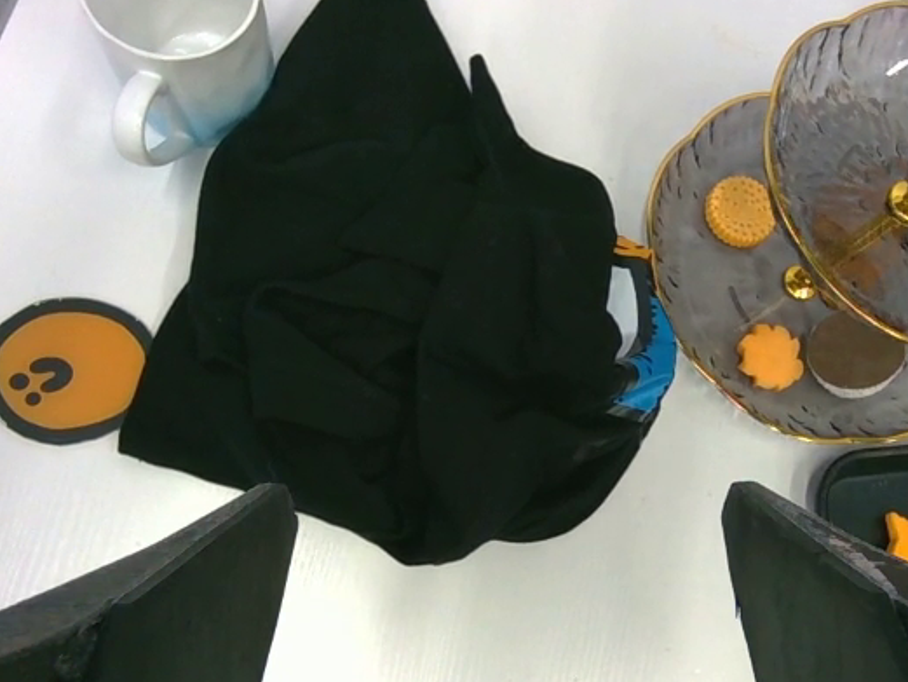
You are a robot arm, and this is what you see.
Q: If someone said the camera shows the round cookie @ 738,206 on the gripper's left, would you agree or disagree?
A: disagree
Q: If only the right half of the picture were kept, would the round cookie @ 738,206 be cropped out?
A: no
Q: Which is nearer to bumping into the top border of the picture: the round cookie @ 738,206 or the white mug @ 183,32?
A: the white mug
Q: Coming at the white mug @ 183,32 from the side nearest the gripper: is that from the right or left in the image?
A: right
Q: If you crop this photo a little at a time from the bottom edge, which of the round cookie @ 738,206 or the white mug @ 183,32 gets cut off first?
A: the round cookie
